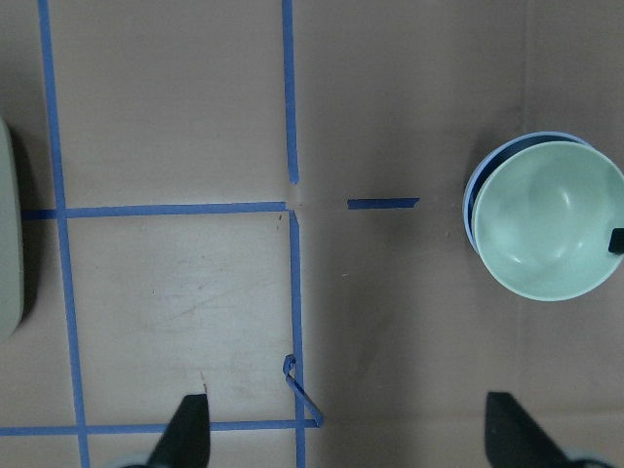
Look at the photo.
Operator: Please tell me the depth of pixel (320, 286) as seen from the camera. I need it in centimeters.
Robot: 47.6 cm
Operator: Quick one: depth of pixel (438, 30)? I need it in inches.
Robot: 17.5 in
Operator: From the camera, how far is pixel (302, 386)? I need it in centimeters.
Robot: 49.0 cm
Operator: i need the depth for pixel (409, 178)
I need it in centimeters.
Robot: 46.4 cm
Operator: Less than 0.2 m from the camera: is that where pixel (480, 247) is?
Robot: nope
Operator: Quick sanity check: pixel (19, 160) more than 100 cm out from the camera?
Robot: nope
